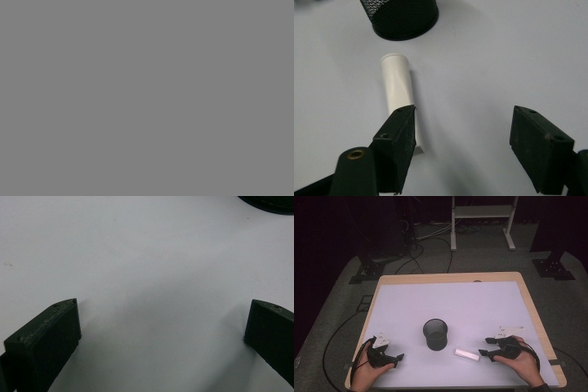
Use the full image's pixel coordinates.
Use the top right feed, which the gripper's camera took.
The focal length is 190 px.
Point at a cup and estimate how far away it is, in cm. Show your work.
Pixel: (401, 17)
Edges: (370, 20), (436, 20)
Size in pixels = 436 - 370 = 66 px
Real size ~ 7.2 cm
Distance = focal length * real size / size in pixels = 190 * 7.2 / 66 = 20.7 cm
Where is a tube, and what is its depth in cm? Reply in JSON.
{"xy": [399, 90], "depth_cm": 15.2}
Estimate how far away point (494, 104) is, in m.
0.16
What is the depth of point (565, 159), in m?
0.07
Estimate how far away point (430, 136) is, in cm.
15.2
